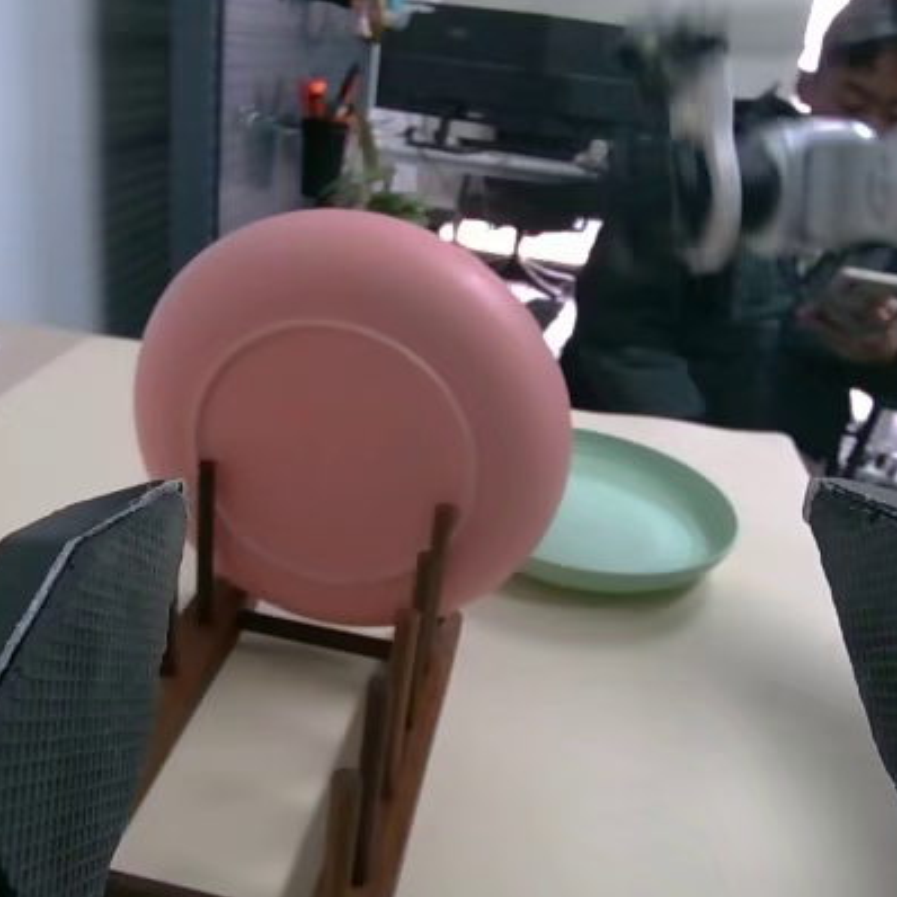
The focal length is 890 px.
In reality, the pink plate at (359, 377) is 15.3 cm wide.
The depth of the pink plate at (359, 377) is 34.2 cm.
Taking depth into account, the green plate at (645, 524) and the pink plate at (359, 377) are 29.1 cm apart.
